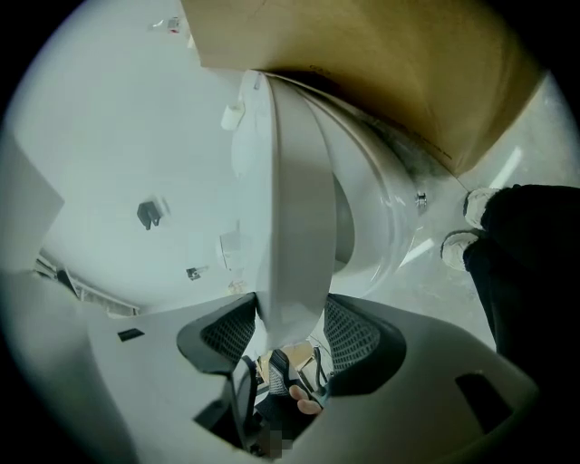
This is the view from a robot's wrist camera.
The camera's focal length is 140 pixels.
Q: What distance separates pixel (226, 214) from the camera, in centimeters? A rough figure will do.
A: 110
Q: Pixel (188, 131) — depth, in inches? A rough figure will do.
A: 20
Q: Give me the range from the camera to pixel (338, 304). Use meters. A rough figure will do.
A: 0.08
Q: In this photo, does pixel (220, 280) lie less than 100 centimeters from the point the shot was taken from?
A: no
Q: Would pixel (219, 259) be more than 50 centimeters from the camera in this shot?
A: yes
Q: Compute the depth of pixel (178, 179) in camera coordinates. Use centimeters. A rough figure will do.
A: 66
